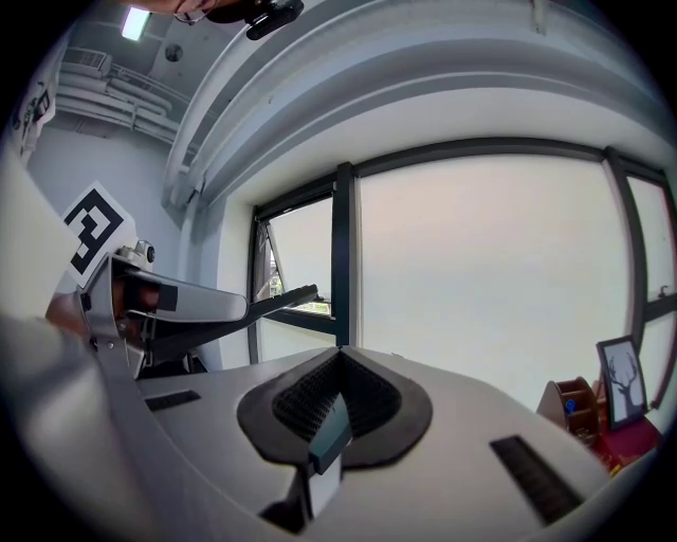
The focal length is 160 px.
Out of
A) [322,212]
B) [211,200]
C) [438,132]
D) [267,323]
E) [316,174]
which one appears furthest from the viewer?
[211,200]

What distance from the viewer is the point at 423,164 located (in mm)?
680

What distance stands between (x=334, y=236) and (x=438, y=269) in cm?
51.8

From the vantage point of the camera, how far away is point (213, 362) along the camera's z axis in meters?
1.088

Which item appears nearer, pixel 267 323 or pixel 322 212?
pixel 322 212

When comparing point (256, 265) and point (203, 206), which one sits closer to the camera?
point (256, 265)

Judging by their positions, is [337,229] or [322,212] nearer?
[337,229]

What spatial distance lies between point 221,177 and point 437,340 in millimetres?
1928

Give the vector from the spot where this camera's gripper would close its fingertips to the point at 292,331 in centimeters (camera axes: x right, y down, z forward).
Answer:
(-33.0, 38.1, 94.4)

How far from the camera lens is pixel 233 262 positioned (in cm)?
112.8

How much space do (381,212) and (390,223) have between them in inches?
3.35

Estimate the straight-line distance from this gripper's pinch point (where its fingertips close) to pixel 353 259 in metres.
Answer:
0.684

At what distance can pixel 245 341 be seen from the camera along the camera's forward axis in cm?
117.3

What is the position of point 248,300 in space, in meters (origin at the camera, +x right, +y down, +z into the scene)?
(-0.774, 0.254, 1.216)

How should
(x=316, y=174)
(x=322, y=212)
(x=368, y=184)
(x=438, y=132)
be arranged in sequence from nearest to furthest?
(x=438, y=132) < (x=368, y=184) < (x=316, y=174) < (x=322, y=212)

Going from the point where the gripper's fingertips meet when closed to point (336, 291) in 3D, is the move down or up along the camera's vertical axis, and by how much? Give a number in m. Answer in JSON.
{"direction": "down", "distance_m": 0.054}

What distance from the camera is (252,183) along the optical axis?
3.046 feet

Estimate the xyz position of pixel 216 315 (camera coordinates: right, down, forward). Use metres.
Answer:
(-0.109, 0.040, 0.116)

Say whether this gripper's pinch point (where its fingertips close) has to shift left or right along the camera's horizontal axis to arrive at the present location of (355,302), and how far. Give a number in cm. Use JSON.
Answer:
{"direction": "right", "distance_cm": 8.2}

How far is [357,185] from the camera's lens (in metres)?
0.829

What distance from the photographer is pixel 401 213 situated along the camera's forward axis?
729mm

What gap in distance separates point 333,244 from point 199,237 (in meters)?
1.738

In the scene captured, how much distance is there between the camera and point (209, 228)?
128.7 cm

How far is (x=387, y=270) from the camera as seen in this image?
74.6 centimetres

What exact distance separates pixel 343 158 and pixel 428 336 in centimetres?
98.8

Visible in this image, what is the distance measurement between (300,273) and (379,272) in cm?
64.2

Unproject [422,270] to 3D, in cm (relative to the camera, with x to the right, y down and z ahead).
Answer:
(36.3, 0.3, 66.3)
